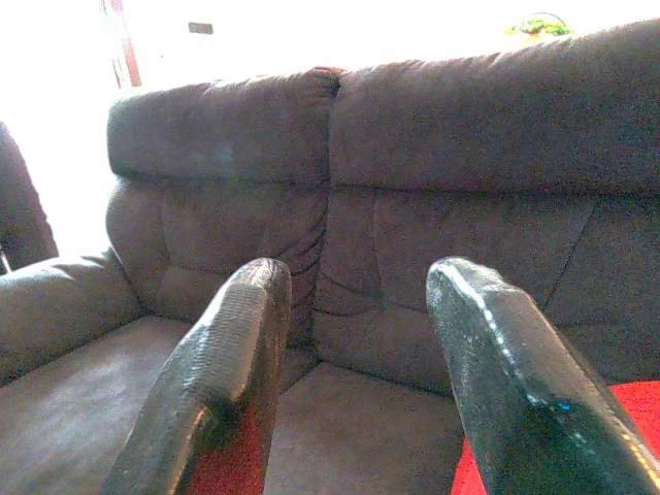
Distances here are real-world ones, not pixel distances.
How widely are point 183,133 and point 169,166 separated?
0.099 meters

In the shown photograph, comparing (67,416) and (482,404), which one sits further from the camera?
(67,416)

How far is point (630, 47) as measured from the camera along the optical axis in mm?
481

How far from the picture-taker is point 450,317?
0.087m

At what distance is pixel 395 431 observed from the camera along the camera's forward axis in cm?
55.3

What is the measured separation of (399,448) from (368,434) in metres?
0.046

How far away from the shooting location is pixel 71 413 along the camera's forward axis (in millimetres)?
650

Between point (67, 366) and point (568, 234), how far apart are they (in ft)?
2.917

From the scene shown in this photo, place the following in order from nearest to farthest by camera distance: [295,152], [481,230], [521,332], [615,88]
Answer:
[521,332] < [615,88] < [481,230] < [295,152]

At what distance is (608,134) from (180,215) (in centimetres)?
78.1

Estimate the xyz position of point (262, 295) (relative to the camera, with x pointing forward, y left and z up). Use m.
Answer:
(0.074, 0.013, -0.009)

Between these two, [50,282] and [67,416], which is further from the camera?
[50,282]

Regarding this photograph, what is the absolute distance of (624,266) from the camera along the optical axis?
53.5 centimetres

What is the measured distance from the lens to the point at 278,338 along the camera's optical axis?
0.282 ft

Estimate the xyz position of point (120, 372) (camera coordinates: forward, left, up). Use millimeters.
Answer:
(747, 384, -230)

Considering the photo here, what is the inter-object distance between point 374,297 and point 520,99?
37.6 centimetres

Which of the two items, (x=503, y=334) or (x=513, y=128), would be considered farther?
(x=513, y=128)

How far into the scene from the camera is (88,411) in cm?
64.9

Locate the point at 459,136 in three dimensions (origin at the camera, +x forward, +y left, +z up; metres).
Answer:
(0.588, -0.177, 0.153)

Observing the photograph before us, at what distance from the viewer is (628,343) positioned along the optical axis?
537 millimetres

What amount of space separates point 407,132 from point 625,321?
38.9 cm

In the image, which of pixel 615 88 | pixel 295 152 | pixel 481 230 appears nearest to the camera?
pixel 615 88

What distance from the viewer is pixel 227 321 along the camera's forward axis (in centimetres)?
6.7
